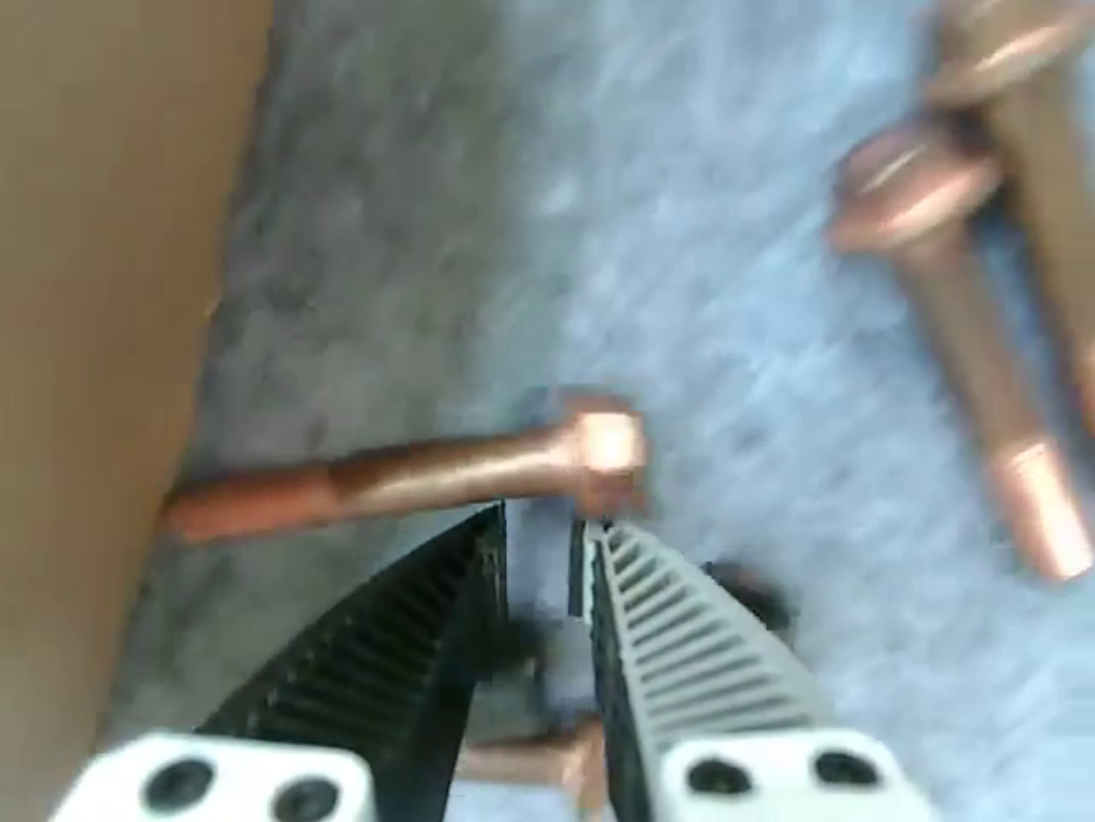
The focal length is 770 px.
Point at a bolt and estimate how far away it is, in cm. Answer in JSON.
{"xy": [396, 478], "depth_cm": 11.2}
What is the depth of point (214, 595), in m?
0.125
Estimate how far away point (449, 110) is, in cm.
9.2
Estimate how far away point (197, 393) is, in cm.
11.0
